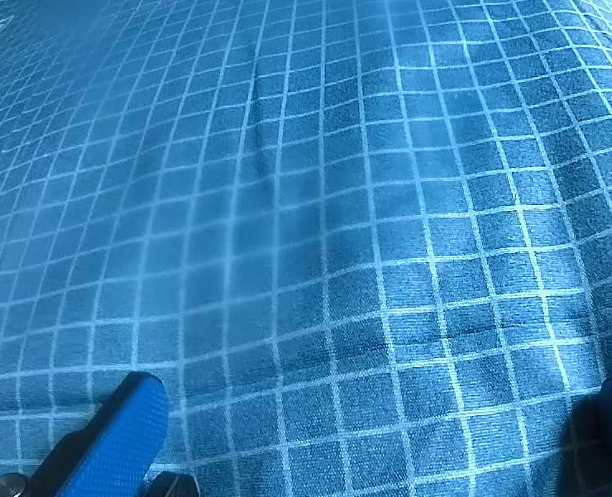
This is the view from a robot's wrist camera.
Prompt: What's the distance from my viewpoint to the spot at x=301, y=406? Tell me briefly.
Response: The distance between the lens and the spot at x=301, y=406 is 153 mm.

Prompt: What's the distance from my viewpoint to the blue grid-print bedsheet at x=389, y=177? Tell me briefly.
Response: The distance between the lens and the blue grid-print bedsheet at x=389, y=177 is 193 mm.

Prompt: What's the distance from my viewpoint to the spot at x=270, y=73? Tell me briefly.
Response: The distance between the lens and the spot at x=270, y=73 is 247 mm.

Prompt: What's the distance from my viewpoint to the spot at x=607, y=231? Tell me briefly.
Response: The distance between the lens and the spot at x=607, y=231 is 161 mm.

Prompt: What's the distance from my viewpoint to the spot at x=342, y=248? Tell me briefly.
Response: The distance between the lens and the spot at x=342, y=248 is 179 mm.

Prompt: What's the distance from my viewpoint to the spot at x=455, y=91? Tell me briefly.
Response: The distance between the lens and the spot at x=455, y=91 is 215 mm.

